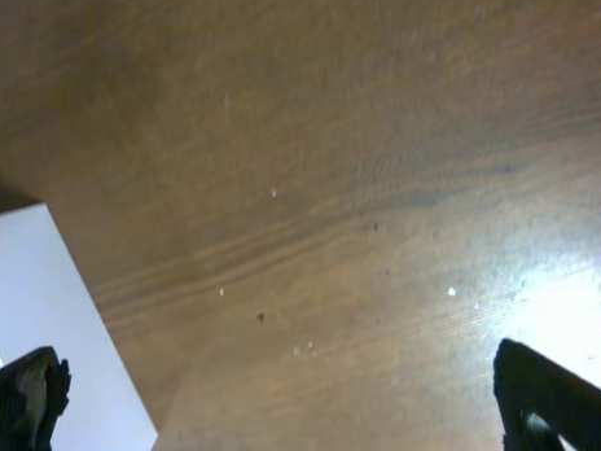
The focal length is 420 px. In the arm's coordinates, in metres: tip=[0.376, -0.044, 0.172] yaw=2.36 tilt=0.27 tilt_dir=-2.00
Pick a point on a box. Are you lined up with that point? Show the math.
Box: at (3, 255)
Spot straight below the gripper: (291, 221)
Gap right in the picture ≈ -0.158 m
Gap up in the picture ≈ -0.014 m
Picture right, in the arm's axes = (cos(yaw), sin(yaw)) = (cos(2.36), sin(2.36)) = (-0.710, 0.704)
Picture up, in the arm's axes = (-sin(yaw), cos(yaw)) = (-0.704, -0.710)
Move = gap right × picture right + gap up × picture up = -0.158 × (-0.710, 0.704) + (-0.014) × (-0.704, -0.710) = (0.122, -0.101) m
Goal = tip + move = (0.376, -0.044) + (0.122, -0.101) = (0.498, -0.145) m
Distance to move = √(0.122² + (-0.101)²) = 0.158 m
Lined up (within 0.02 m)? 0.158 ≥ 0.02, so no
